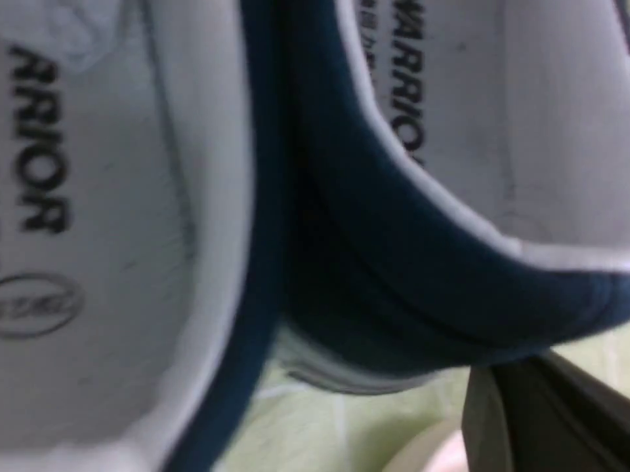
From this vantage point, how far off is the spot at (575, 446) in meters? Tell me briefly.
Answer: Around 0.086m.
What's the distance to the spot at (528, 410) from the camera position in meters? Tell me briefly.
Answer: 0.094m.
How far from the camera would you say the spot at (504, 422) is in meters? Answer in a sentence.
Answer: The camera is 0.094m from the spot at (504, 422).
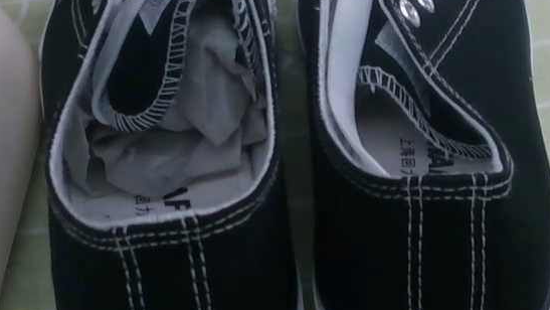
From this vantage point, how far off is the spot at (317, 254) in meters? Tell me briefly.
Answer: Around 0.262m.
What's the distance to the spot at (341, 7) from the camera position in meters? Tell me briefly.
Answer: 0.258m.
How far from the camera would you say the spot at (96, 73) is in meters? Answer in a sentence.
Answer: The camera is 0.258m from the spot at (96, 73).
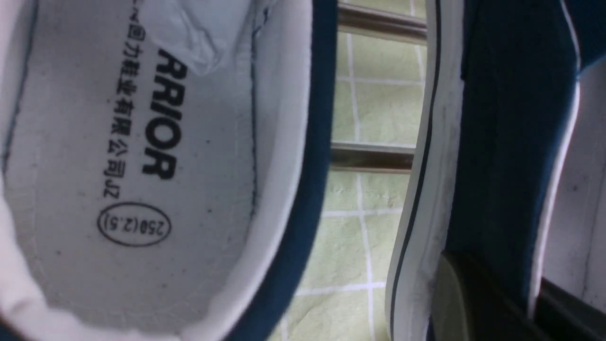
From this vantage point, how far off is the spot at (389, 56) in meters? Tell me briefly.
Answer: Around 0.267m.
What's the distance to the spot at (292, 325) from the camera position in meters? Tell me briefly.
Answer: 0.213m.
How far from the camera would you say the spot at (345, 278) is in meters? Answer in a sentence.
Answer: The camera is 0.227m from the spot at (345, 278).
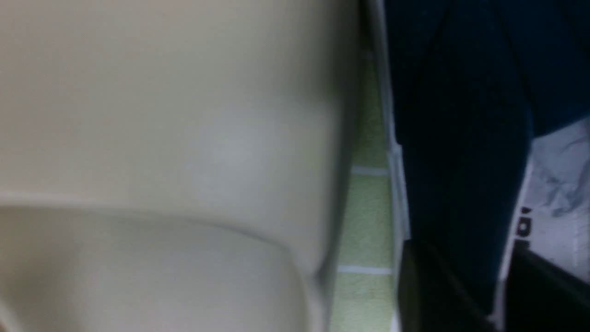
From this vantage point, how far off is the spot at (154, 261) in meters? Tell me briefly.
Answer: Around 0.131m.
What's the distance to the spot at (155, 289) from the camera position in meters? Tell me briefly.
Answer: 0.134m.
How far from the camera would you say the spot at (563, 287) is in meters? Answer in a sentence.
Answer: The camera is 0.094m from the spot at (563, 287).
